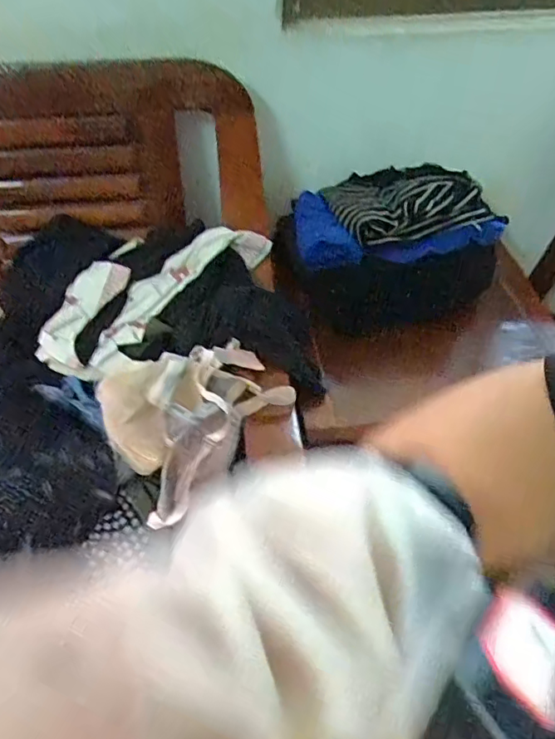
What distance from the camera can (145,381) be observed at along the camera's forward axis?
0.69 m

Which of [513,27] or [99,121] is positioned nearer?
[99,121]

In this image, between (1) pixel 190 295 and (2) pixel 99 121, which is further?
(1) pixel 190 295

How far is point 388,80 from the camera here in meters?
0.93

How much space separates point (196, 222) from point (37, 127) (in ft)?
0.89

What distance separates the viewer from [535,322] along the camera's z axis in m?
1.02

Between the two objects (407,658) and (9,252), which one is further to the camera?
(9,252)

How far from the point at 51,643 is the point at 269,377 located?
0.69 metres

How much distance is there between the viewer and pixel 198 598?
0.13 meters

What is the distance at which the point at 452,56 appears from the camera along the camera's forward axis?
86.0 centimetres

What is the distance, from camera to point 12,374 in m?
0.81

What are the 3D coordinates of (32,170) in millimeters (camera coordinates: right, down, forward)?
(-366, -297, 803)

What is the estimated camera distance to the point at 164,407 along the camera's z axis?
2.254ft

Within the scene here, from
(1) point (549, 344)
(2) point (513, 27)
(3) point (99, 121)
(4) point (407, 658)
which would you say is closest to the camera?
(4) point (407, 658)

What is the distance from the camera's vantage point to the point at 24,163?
79.6 cm

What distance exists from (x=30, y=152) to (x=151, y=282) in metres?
0.25

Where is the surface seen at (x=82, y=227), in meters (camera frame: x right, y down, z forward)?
(-0.314, -0.230, 0.866)

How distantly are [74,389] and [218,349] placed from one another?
21.5cm

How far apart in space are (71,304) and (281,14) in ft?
1.75

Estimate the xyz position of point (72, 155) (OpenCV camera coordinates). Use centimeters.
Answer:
(-30.0, -31.3, 78.7)

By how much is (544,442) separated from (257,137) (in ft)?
2.52

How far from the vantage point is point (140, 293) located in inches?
33.92

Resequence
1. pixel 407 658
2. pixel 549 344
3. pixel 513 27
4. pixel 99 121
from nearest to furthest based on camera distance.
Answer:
pixel 407 658
pixel 99 121
pixel 513 27
pixel 549 344
